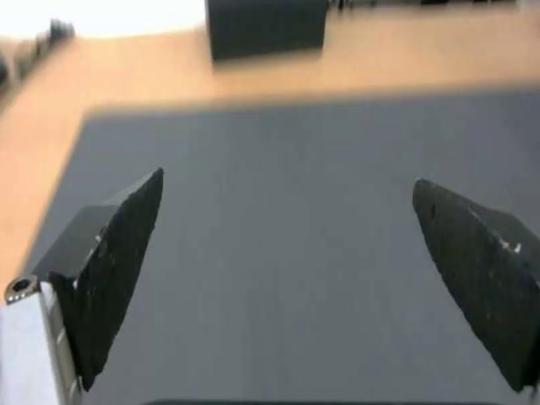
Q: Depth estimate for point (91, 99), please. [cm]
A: 52.7 cm
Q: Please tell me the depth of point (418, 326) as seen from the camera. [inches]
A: 12.1 in
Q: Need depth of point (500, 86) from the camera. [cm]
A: 55.4 cm
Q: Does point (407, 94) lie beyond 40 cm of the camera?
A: yes
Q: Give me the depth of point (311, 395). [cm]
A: 27.1 cm
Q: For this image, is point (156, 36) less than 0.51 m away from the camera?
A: no
